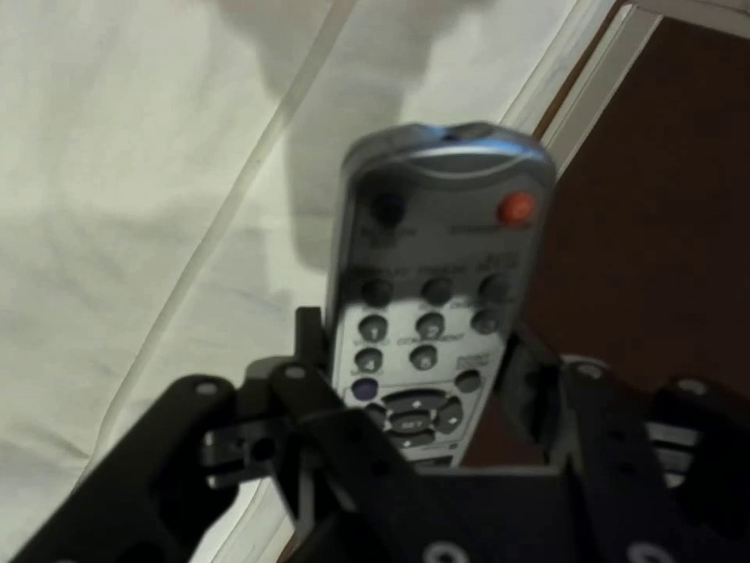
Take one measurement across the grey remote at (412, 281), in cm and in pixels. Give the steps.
Actual size: about 5.0 cm
Edge pixels: (332, 260), (521, 311)
Apparent size = sqrt((521 - 332)^2 + (311 - 260)^2) = 196 px
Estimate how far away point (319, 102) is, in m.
0.248
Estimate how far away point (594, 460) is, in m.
0.089
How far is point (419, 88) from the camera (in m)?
0.252
